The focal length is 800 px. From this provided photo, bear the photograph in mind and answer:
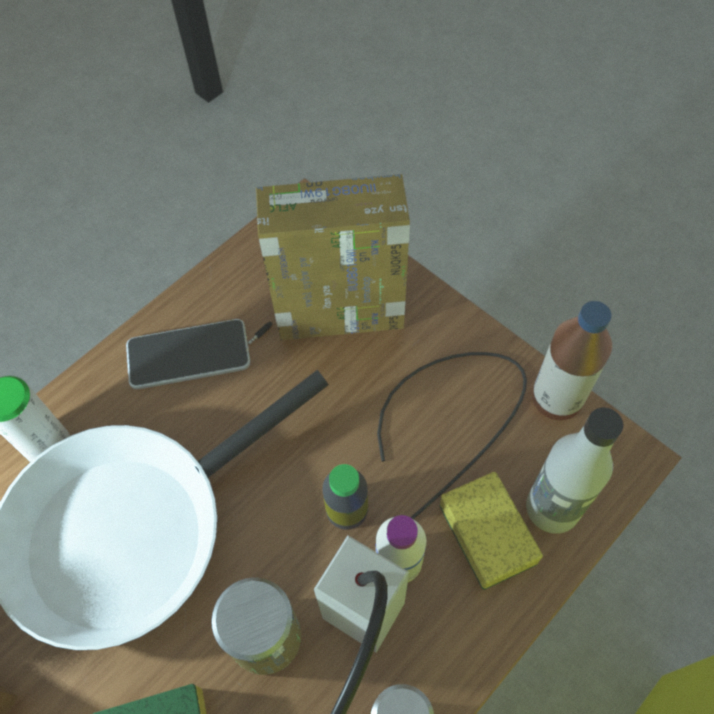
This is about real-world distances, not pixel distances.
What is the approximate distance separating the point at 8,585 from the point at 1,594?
1.6cm

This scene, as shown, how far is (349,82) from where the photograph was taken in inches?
87.16

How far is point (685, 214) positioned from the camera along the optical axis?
1.972m

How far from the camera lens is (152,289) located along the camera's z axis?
1898 mm

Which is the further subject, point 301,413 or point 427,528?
point 301,413

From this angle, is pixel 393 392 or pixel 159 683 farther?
pixel 393 392

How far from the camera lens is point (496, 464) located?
0.915m

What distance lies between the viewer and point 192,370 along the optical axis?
3.191 ft

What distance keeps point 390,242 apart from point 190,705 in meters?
0.501

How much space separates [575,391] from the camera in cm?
87.2

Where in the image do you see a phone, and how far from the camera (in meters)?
[187,353], 0.984 meters

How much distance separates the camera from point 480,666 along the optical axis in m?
0.812

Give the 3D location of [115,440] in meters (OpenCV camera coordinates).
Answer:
(-0.274, 0.094, 0.906)

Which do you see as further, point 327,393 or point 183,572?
point 327,393

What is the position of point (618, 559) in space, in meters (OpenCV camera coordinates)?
(0.515, 0.398, 1.571)

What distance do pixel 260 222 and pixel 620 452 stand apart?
1.585ft

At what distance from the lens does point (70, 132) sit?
2146mm

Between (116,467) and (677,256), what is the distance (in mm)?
1488
